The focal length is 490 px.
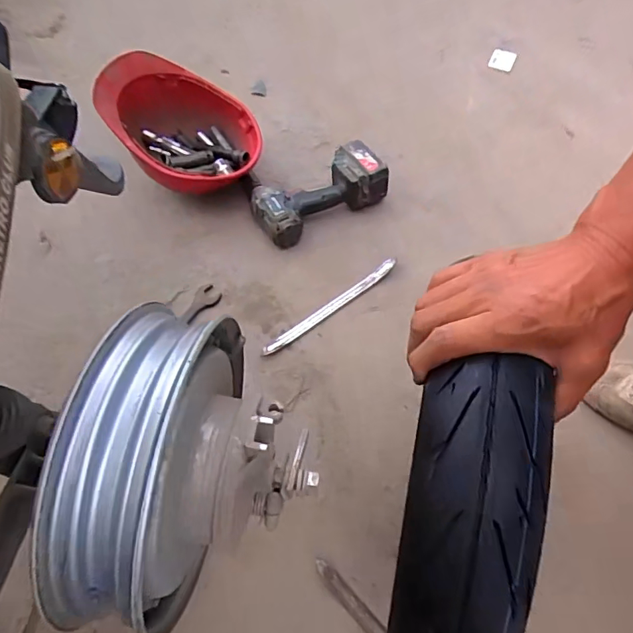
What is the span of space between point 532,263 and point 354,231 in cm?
59.4

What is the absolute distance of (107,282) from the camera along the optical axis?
81.5cm

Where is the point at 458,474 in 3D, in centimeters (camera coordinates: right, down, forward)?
(8.7, 9.6, 29.9)

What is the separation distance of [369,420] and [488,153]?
64.1 cm

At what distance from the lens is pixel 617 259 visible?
1.003 ft

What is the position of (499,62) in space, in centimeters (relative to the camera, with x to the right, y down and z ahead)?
(44.8, -62.0, 119.7)

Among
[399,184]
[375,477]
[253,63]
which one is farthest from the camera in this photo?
[253,63]

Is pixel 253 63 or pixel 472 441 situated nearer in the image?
pixel 472 441

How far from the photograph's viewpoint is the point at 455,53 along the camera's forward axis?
1.265 metres

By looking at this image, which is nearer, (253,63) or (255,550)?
(255,550)

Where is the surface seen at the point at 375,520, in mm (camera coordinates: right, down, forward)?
(75, 261, 626)

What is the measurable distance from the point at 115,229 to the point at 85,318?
0.173 meters

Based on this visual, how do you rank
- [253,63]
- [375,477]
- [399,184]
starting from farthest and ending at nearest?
[253,63], [399,184], [375,477]

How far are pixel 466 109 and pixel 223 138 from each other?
1.885ft

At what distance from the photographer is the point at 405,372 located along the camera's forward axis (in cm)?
75.0

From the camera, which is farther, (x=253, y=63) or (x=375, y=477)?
(x=253, y=63)

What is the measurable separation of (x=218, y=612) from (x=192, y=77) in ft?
2.754

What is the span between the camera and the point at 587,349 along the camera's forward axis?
0.315 m

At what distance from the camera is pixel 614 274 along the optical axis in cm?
30.7

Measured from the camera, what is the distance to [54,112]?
0.405 m

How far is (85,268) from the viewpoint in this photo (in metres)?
0.813

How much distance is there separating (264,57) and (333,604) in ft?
4.748

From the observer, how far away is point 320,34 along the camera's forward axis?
143.8 centimetres
